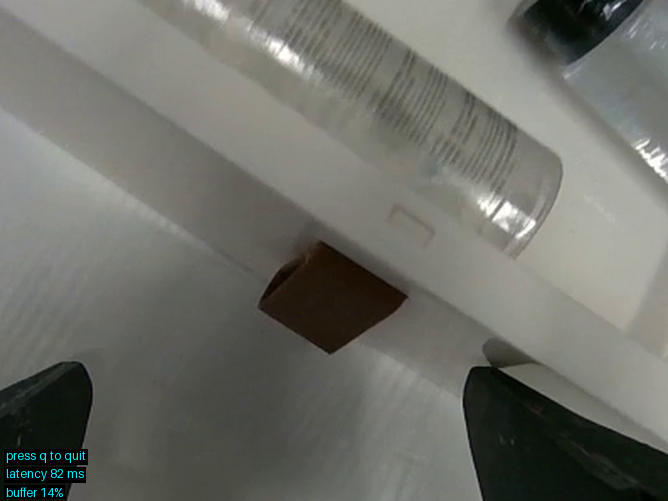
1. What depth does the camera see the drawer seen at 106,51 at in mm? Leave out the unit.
99
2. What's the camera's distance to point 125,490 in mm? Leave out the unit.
160
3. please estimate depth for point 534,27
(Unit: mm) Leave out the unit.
194
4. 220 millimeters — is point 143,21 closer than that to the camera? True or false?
true
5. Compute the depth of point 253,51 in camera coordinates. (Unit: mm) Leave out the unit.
140
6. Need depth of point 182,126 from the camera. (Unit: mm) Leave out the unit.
102
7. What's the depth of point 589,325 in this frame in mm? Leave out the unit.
118
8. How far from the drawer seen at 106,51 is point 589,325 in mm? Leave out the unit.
93
